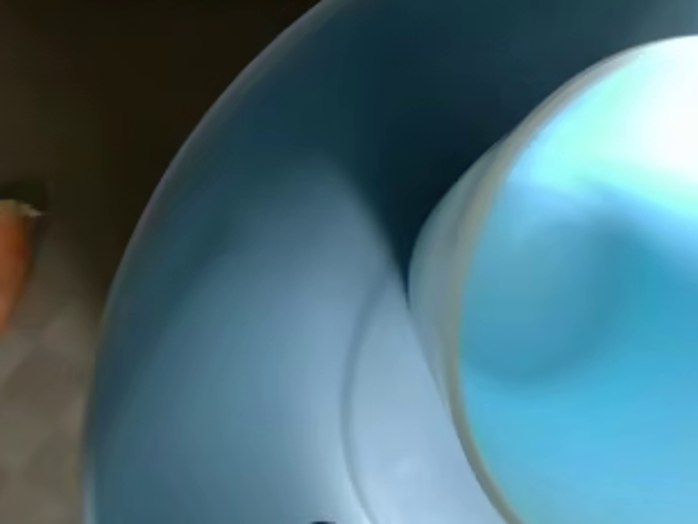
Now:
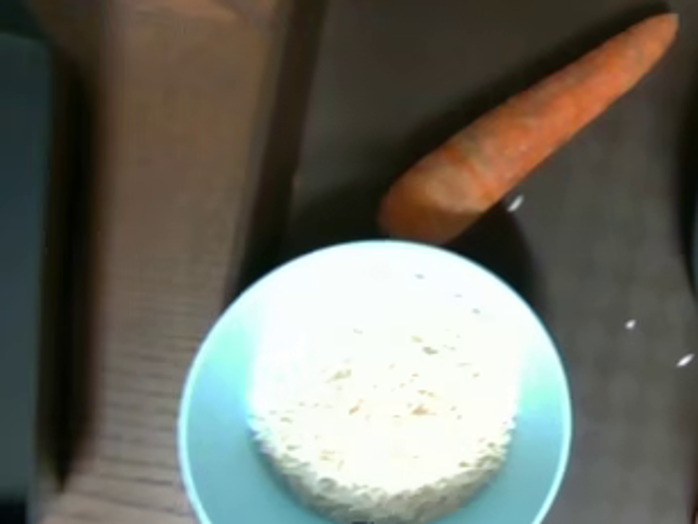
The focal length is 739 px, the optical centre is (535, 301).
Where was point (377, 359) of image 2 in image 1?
out of view
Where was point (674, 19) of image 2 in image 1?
[8, 214]
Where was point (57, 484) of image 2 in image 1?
out of view
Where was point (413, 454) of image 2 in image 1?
out of view
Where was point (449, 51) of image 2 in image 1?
out of view
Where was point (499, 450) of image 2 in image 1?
out of view
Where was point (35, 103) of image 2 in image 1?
out of view
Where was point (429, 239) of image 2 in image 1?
out of view
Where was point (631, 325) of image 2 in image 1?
out of view
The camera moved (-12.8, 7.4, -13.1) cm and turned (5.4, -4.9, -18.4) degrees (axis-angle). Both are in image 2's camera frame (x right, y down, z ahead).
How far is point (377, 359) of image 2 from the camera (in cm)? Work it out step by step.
In image 1: out of view, so can't triangulate
Depth: about 26.0 cm
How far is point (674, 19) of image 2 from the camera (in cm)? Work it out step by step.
In image 1: (8, 214)
Lens distortion: too large to triangulate
Depth: about 27.2 cm
